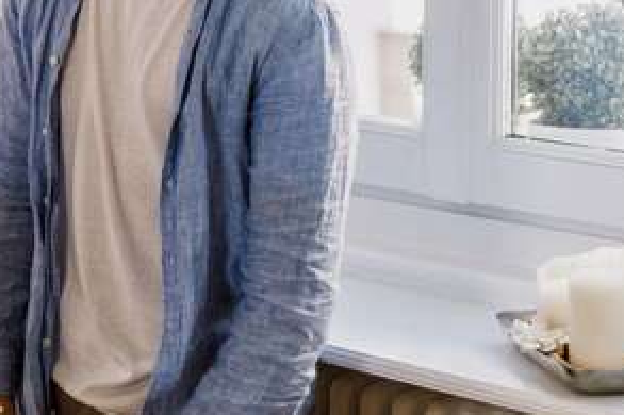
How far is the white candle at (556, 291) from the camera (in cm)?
219.9
